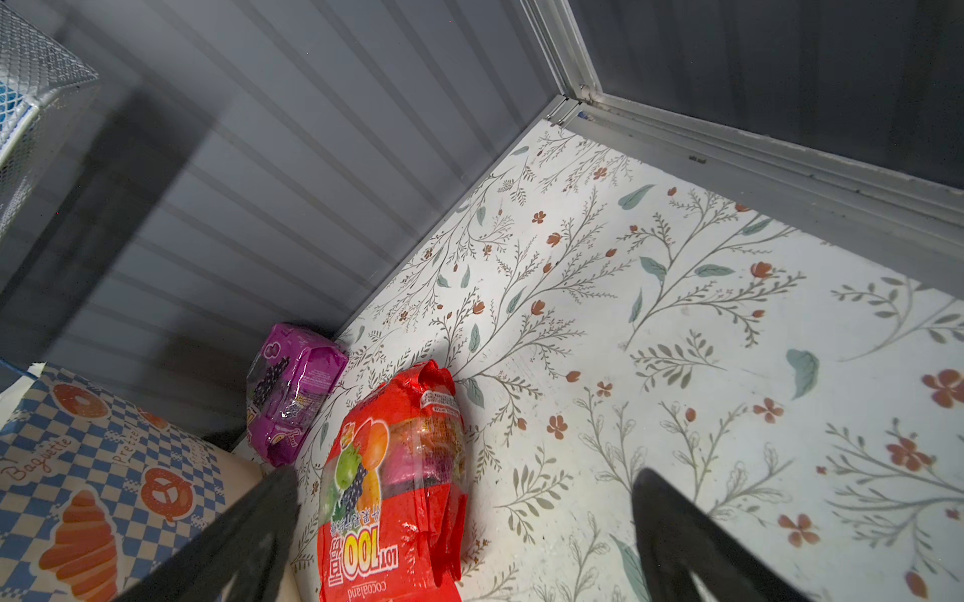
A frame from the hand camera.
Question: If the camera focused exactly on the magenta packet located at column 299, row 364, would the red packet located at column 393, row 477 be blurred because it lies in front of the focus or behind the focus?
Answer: In front of the focus.

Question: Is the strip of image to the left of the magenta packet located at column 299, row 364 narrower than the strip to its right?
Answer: Yes.

